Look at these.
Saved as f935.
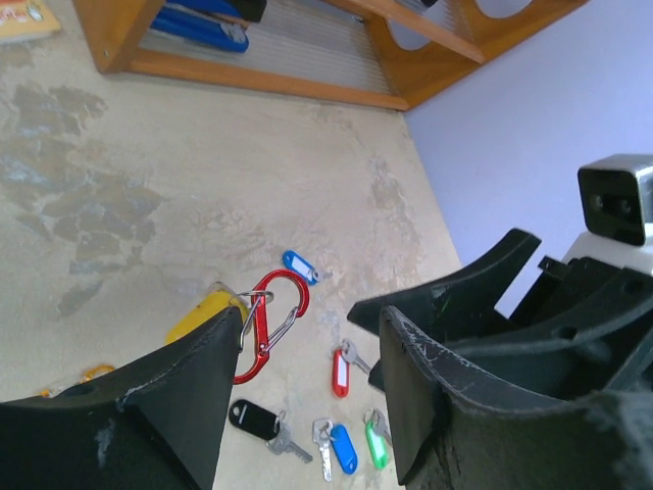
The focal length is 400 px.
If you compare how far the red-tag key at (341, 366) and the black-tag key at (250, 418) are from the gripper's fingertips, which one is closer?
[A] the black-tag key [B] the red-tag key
A
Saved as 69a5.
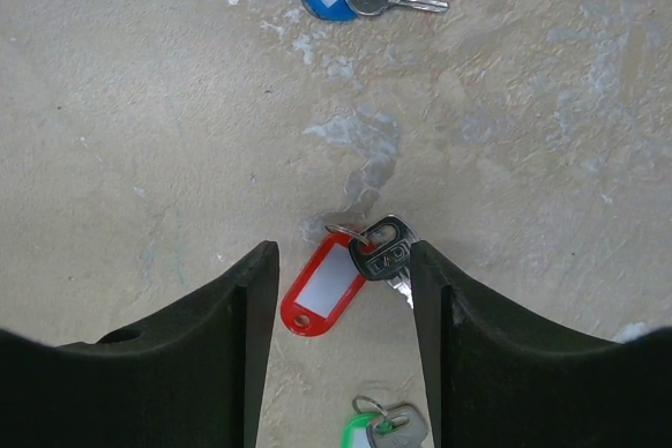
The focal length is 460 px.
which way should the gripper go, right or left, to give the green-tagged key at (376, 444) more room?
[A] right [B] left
B
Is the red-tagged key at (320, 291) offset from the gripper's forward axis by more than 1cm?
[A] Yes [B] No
A
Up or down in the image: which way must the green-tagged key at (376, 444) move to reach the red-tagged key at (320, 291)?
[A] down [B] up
B
